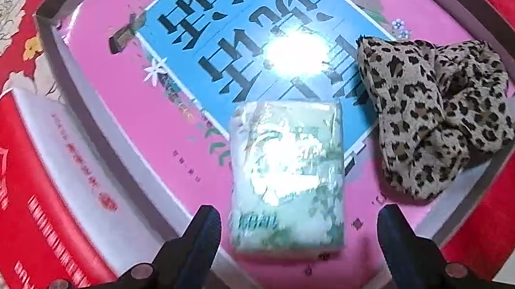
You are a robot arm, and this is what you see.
[request] For my lab report, what is the width of the green-white packet, in cm? Leave out the unit.
[reply] 5.1
[request] Please, the length of the green-white packet, in cm? Leave out the unit.
[reply] 7.5
[request] In the actual world, the leopard-print scrunchie located at (438, 99) is how far from the green-white packet located at (286, 145), in cm? Leave out the unit.
[reply] 7.9
